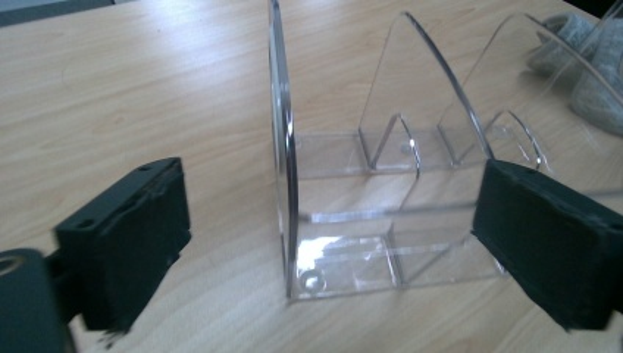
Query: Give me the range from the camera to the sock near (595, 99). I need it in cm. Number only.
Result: 31.7
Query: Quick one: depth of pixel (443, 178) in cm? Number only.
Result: 27.5
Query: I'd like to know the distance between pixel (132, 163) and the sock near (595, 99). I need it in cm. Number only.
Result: 44.1
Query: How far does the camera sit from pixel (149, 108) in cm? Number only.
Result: 29.7
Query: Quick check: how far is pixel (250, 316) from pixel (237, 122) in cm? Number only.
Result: 17.0
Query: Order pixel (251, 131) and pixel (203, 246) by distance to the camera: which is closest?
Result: pixel (203, 246)
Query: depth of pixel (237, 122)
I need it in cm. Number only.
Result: 29.5
